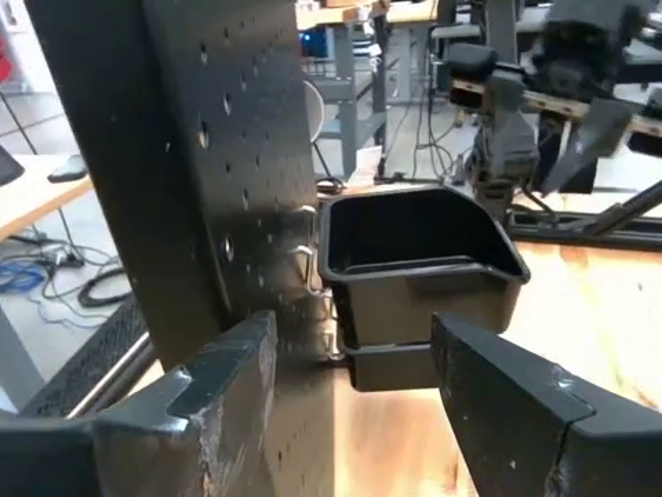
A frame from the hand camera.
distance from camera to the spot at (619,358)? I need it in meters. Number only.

0.480

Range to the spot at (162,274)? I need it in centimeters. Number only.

10.8

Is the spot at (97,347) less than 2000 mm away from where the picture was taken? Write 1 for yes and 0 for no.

1

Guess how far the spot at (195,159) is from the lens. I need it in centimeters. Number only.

10.1

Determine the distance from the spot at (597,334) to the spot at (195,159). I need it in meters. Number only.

0.545

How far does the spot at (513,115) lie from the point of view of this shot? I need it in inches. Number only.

14.6

